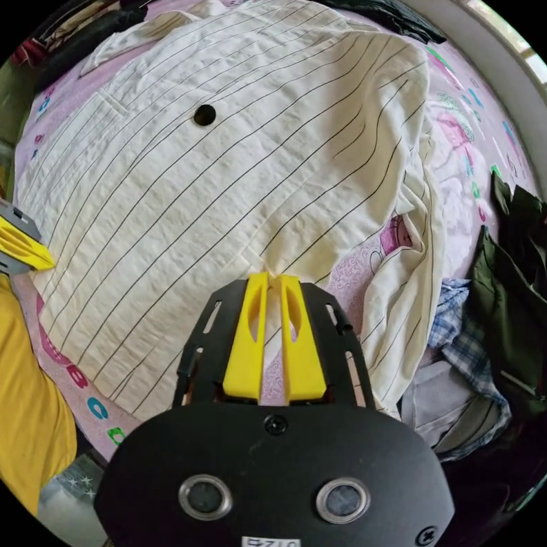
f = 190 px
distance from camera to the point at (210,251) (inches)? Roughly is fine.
6 in
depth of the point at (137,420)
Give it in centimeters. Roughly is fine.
16 cm
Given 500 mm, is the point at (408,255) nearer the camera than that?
yep
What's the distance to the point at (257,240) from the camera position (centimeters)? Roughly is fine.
17 cm
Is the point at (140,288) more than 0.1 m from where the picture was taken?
yep
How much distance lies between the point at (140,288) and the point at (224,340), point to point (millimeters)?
133 mm
